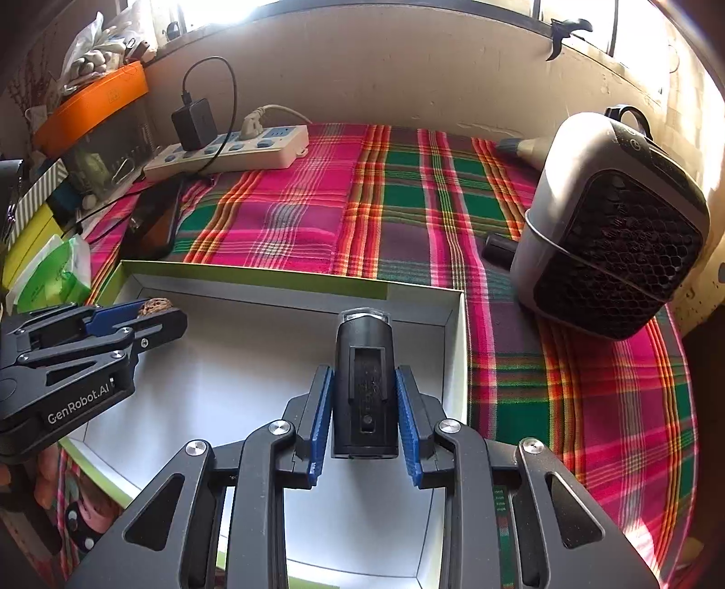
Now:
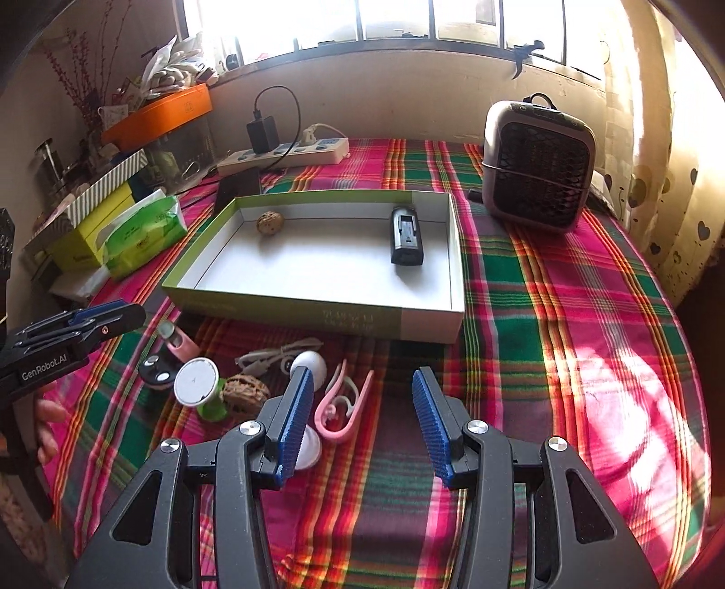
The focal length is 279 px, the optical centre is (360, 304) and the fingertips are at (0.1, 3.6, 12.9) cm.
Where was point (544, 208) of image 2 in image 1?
[605, 316]
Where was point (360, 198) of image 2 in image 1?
[295, 282]
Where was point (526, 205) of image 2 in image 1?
[581, 306]
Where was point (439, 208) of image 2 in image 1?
[436, 310]
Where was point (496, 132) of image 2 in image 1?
[574, 181]
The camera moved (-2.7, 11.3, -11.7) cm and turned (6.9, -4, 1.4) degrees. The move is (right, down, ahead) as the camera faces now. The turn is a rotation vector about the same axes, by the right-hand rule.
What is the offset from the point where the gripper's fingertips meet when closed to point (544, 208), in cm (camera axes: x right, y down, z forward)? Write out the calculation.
Same point in image 1: (605, 316)
Lens distortion: too large to triangulate
Depth by eye ~ 22.5 cm
Right of the camera ~ 18.5 cm
Down from the camera ~ -9.6 cm
From the fingertips = (right, down, depth) - fingertips = (18.5, -9.6, 22.5) - (0.1, 3.6, 12.9) = (18.4, -13.2, 9.6) cm
Would the fingertips close on that exact spot? no
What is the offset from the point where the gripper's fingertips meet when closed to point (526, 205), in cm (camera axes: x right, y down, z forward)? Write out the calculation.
Same point in image 1: (581, 306)
Lens distortion: too large to triangulate
Depth by eye ~ 23.3 cm
Right of the camera ~ 16.7 cm
Down from the camera ~ -10.0 cm
From the fingertips = (right, down, depth) - fingertips = (16.7, -10.0, 23.3) - (0.1, 3.6, 12.9) = (16.6, -13.6, 10.4) cm
Would the fingertips close on that exact spot? no
